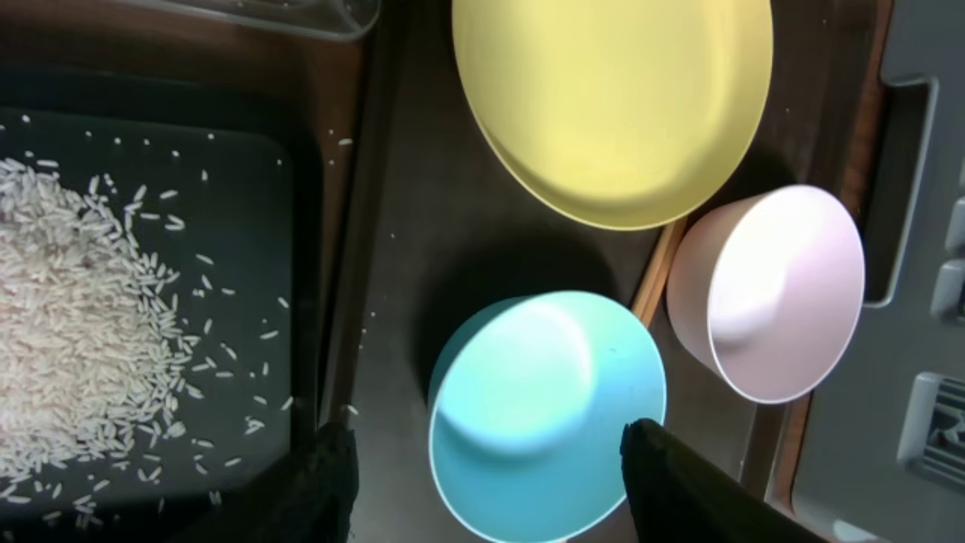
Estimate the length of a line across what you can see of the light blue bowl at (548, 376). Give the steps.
Actual span: about 11.6 cm
Edge pixels: (431, 417), (664, 417)
Span in the image = 664 - 431 = 233 px
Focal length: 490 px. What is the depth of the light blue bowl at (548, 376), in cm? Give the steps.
Depth = focal length * actual span / span in the image = 490 * 11.6 / 233 = 24.4 cm
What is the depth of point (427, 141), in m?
0.227
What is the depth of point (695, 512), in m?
0.061
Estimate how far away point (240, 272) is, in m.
0.207
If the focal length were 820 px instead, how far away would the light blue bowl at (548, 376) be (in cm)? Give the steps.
Depth = focal length * actual span / span in the image = 820 * 11.6 / 233 = 40.8 cm
